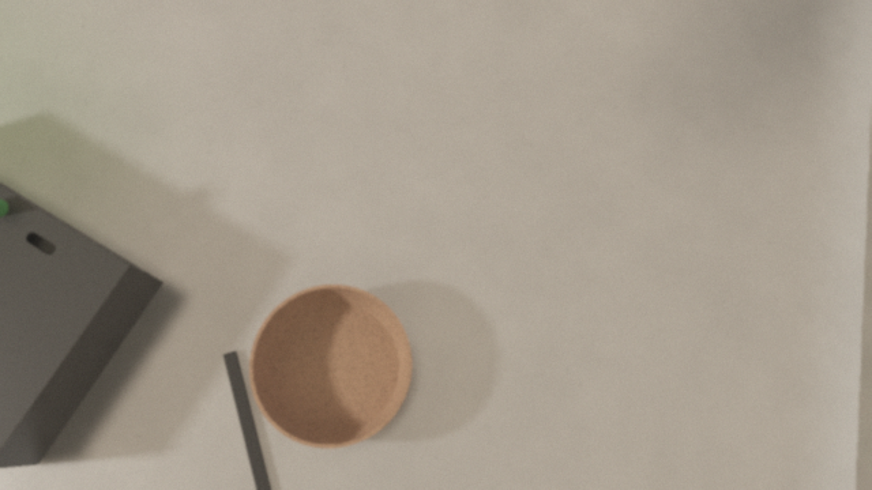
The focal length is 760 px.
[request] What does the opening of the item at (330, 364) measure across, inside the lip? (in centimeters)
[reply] 10.4 centimetres
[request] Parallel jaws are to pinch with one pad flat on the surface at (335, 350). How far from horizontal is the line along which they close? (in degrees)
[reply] 90 degrees
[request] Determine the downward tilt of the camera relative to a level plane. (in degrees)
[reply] 77 degrees
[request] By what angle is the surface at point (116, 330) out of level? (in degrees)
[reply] 90 degrees
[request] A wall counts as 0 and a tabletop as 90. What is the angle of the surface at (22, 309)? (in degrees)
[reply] 90 degrees
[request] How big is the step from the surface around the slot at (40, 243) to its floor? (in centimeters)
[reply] 1.0 centimetres
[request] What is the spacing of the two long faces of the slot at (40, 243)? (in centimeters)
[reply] 0.8 centimetres
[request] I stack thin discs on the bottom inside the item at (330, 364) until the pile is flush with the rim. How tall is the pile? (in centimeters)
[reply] 3.0 centimetres
